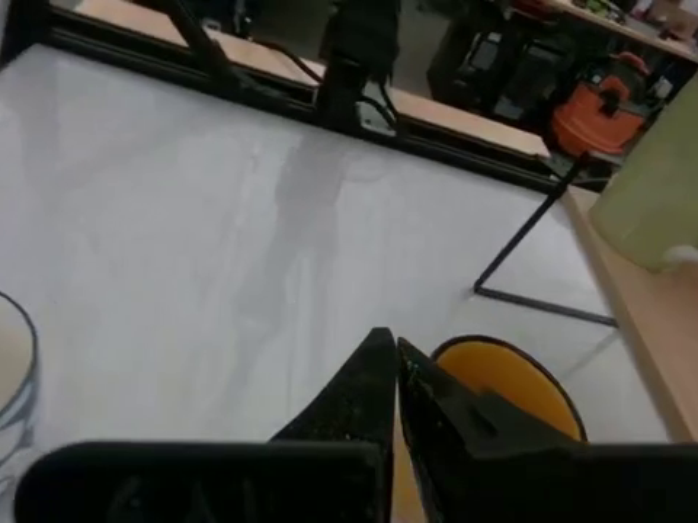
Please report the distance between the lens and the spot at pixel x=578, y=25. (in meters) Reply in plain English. Looking through the camera, the spot at pixel x=578, y=25 is about 2.709 metres away.
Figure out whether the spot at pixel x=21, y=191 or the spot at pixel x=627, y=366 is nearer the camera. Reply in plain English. When the spot at pixel x=627, y=366 and the spot at pixel x=21, y=191 are compared by distance to the camera, the closer is the spot at pixel x=21, y=191.
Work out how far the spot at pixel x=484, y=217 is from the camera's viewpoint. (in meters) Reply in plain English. The spot at pixel x=484, y=217 appears at a camera distance of 0.594 metres.
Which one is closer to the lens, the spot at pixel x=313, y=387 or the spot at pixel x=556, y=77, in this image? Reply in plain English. Of the spot at pixel x=313, y=387 and the spot at pixel x=556, y=77, the camera is closer to the spot at pixel x=313, y=387.
